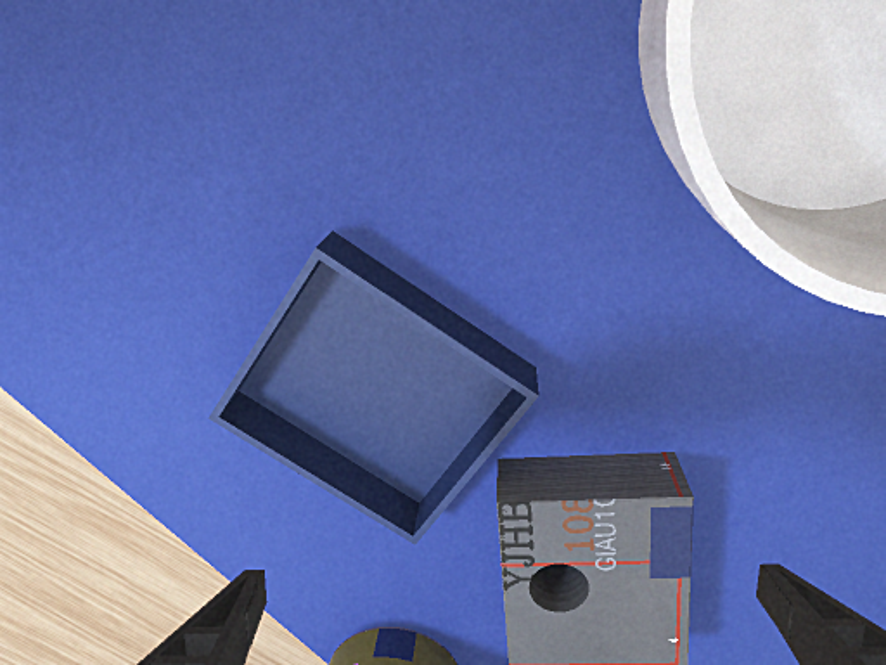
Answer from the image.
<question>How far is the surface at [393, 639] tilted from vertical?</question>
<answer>About 0°</answer>
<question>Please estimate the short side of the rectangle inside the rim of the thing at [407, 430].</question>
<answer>About 6.3 centimeters</answer>
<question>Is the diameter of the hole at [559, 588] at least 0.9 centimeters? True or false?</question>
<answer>True</answer>
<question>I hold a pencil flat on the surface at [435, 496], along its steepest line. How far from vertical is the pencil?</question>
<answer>About 3°</answer>
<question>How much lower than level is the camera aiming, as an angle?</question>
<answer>About 69°</answer>
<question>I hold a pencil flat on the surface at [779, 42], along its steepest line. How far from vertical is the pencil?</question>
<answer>About 90°</answer>
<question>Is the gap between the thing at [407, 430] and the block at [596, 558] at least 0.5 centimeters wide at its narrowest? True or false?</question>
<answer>True</answer>
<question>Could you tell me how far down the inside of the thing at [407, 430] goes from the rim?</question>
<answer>About 1.9 centimeters</answer>
